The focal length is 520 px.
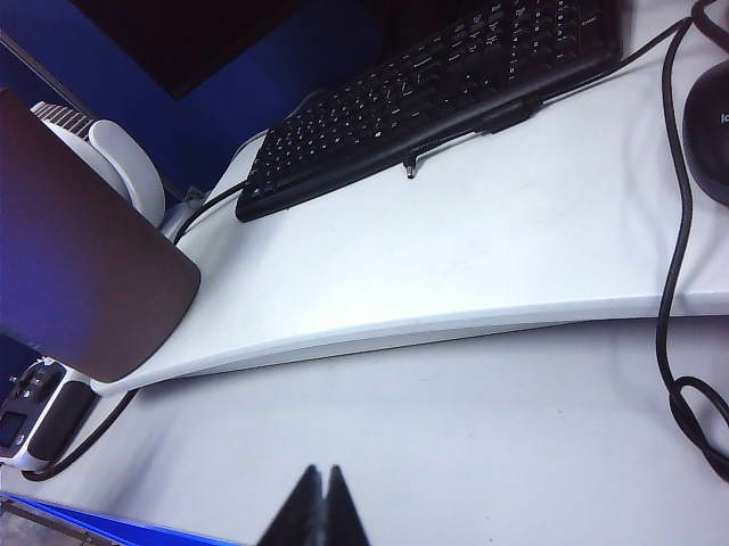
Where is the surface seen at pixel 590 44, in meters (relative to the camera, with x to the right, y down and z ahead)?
(0.155, -0.160, 0.367)

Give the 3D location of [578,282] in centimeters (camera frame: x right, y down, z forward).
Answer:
(10.8, 0.6, 27.1)

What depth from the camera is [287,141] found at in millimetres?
618

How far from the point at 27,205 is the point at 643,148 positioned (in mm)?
471

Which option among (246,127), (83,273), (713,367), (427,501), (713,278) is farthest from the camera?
(246,127)

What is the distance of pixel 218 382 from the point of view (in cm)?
52.7

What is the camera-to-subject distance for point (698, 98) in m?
0.254

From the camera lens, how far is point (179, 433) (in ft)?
1.681

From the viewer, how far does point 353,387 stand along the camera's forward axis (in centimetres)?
40.2

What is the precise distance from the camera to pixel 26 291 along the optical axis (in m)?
0.461

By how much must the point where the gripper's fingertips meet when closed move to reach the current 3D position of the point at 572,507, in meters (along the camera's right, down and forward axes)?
(0.108, 0.079, 0.160)

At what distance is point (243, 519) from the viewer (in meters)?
0.387

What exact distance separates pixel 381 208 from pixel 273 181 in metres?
0.185

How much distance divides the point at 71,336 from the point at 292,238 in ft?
0.750

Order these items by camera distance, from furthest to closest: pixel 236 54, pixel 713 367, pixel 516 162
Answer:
1. pixel 236 54
2. pixel 516 162
3. pixel 713 367

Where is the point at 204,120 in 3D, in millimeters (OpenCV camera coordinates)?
(-277, -252, 863)

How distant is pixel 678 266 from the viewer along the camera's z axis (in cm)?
23.0

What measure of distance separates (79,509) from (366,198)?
43.9cm

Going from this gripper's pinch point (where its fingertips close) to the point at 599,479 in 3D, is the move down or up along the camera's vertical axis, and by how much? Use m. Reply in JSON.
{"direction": "down", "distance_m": 0.065}

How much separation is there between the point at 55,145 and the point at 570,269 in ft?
1.485

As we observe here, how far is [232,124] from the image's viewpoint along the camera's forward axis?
85.2 centimetres

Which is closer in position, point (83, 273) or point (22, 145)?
point (22, 145)

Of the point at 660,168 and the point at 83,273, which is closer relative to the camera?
the point at 660,168

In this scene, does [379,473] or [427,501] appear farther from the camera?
[379,473]

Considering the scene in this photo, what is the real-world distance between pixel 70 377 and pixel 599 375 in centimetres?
64.2

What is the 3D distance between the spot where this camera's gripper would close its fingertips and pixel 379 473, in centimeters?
26.0

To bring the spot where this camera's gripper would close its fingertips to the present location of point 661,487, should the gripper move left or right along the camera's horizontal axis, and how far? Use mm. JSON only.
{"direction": "right", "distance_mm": 142}
